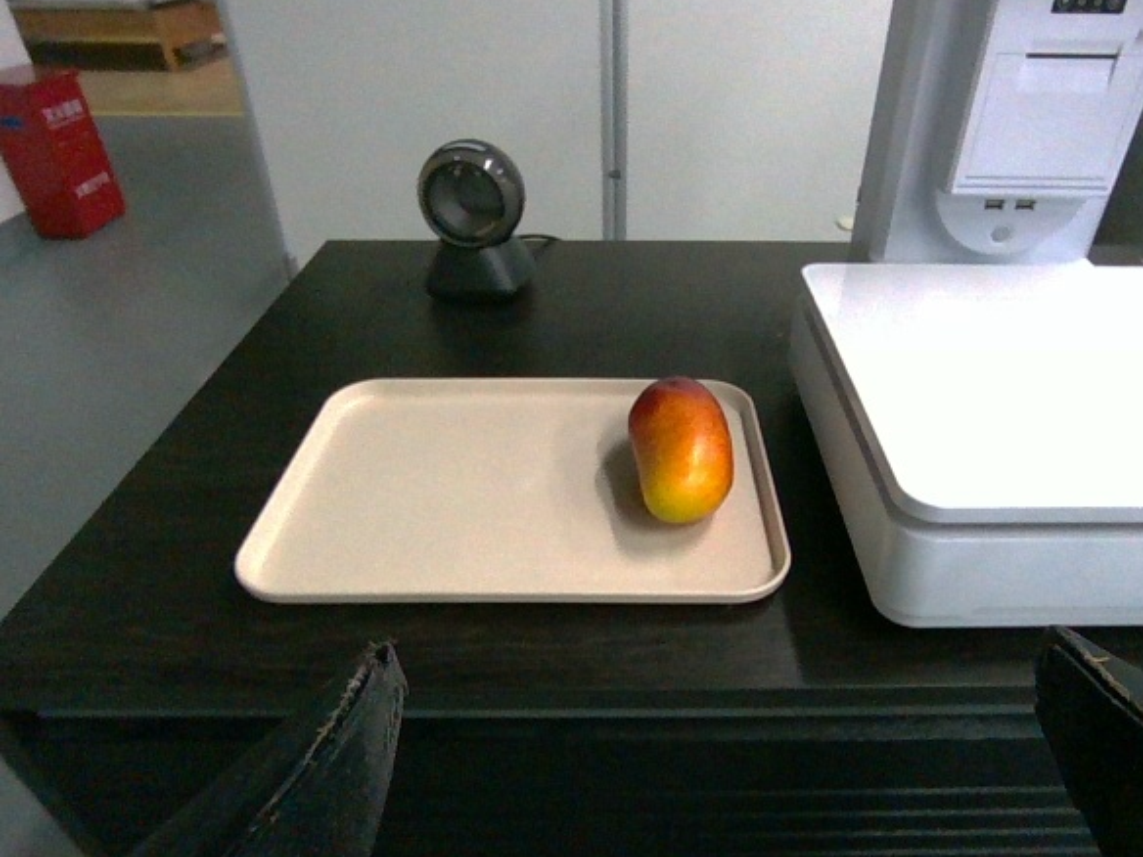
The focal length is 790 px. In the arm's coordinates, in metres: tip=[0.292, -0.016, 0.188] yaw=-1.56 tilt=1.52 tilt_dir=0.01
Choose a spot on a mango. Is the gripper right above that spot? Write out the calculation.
Mango: pixel (676, 421)
Where the gripper would land: below the picture
Error right in the picture ≈ 0.015 m
Error up in the picture ≈ 0.323 m
Picture right, in the arm's axes = (cos(yaw), sin(yaw)) = (cos(-1.56), sin(-1.56)) = (0.011, -1.000)
Picture up, in the arm's axes = (-sin(yaw), cos(yaw)) = (1.000, 0.011)
Move = error right × picture right + error up × picture up = 0.015 × (0.011, -1.000) + 0.323 × (1.000, 0.011) = (0.323, -0.011) m
New position = tip + move = (0.292, -0.016) + (0.323, -0.011) = (0.615, -0.027) m
Length of the move = √(0.323² + (-0.011)²) = 0.323 m
Lined up (within 0.02 m)? 0.323 ≥ 0.02, so no
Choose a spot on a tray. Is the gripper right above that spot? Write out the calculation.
Tray: pixel (427, 488)
Where the gripper would land: below the picture
Error right in the picture ≈ -0.135 m
Error up in the picture ≈ 0.332 m
Picture right, in the arm's axes = (cos(yaw), sin(yaw)) = (cos(-1.56), sin(-1.56)) = (0.011, -1.000)
Picture up, in the arm's axes = (-sin(yaw), cos(yaw)) = (1.000, 0.011)
Move = error right × picture right + error up × picture up = -0.135 × (0.011, -1.000) + 0.332 × (1.000, 0.011) = (0.331, 0.139) m
New position = tip + move = (0.292, -0.016) + (0.331, 0.139) = (0.623, 0.123) m
Length of the move = √(0.331² + 0.139²) = 0.359 m
Lined up (within 0.02 m)? 0.359 ≥ 0.02, so no
